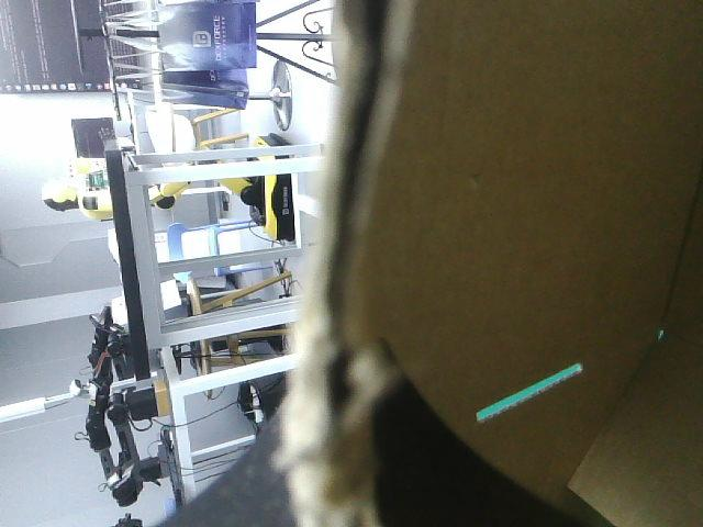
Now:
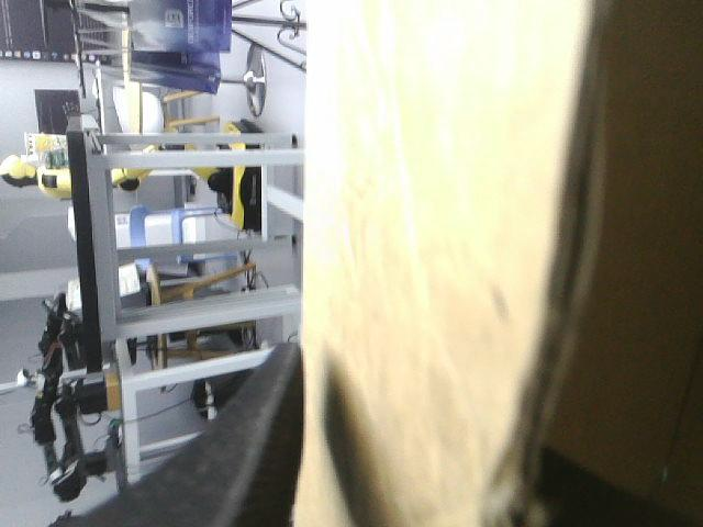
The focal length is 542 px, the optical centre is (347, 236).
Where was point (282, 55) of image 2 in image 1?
[307, 67]
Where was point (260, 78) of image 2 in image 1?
[286, 93]
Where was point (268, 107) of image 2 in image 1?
[295, 120]
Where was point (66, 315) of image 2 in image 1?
[112, 327]
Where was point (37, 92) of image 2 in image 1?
[74, 122]
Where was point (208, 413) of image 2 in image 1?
[255, 415]
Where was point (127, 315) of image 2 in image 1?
[171, 324]
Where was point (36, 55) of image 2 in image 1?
[72, 86]
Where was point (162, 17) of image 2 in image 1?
[190, 37]
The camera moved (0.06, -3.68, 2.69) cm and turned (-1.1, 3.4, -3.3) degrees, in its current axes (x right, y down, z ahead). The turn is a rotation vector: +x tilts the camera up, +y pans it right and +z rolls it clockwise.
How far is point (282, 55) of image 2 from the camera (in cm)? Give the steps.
Match in image 1: (307, 67)
Lens distortion: small
Without the rotation = (307, 67) rotated by (1.1, -3.4, 3.3) degrees = (284, 52)
Parallax in y = 52 - 55 = -3 px, too small to triangulate
Depth by eye ≈ 285.6 cm
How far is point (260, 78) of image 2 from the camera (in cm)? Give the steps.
Match in image 1: (286, 93)
Lens distortion: small
Without the rotation = (286, 93) rotated by (1.1, -3.4, 3.3) degrees = (262, 76)
Parallax in x = 262 - 260 = 2 px, too small to triangulate
Depth by eye ≈ 358.5 cm
